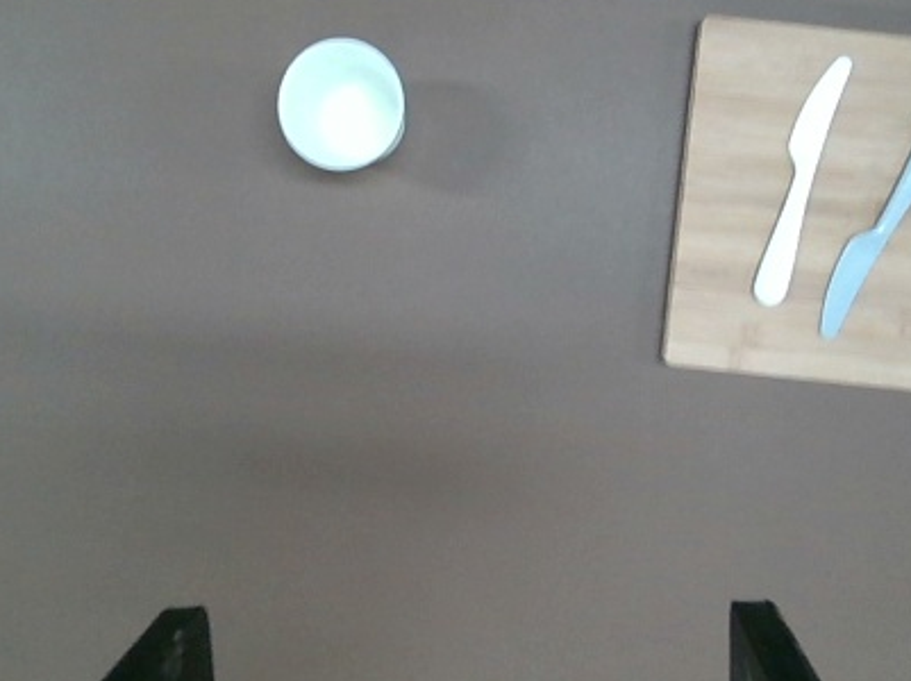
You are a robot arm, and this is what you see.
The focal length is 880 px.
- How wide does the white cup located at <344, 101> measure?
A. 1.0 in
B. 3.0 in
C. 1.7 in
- B
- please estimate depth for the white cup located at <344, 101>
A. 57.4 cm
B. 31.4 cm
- A
